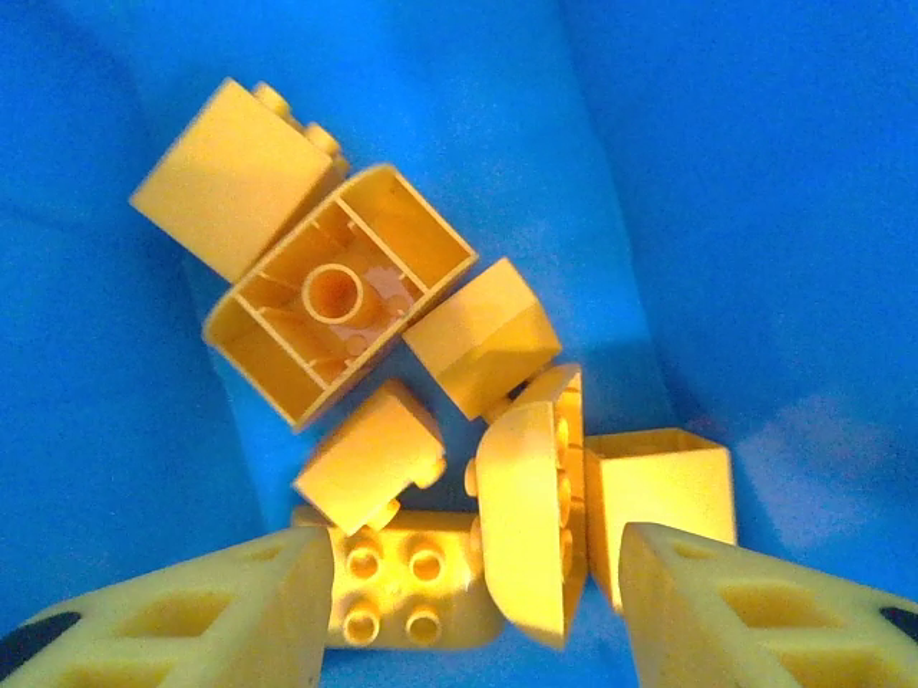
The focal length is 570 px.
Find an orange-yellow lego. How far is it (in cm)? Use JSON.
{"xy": [409, 591], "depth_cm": 14.5}
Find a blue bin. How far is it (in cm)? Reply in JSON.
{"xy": [693, 171], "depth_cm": 12.0}
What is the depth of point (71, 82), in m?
0.132
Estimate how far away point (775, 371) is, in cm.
11.0
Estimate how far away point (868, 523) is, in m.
0.096
